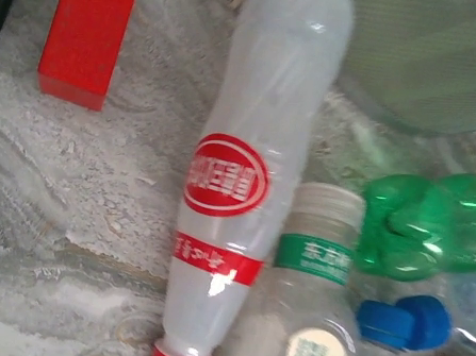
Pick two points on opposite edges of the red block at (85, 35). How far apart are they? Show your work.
True size ≈ 3.0 cm
Opposite edges: (51, 25), (120, 46)
Size in pixels = √((120 - 51)² + (46 - 25)²) = 72 px
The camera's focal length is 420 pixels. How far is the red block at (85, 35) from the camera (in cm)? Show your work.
Depth = focal length · true size / size in pixels = 420 · 3.0 / 72 = 17.5 cm
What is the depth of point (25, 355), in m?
0.203
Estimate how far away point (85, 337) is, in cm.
21.2
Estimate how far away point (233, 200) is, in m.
0.184
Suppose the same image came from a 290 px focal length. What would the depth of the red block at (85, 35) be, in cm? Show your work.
Depth = focal length · true size / size in pixels = 290 · 3.0 / 72 = 12.1 cm
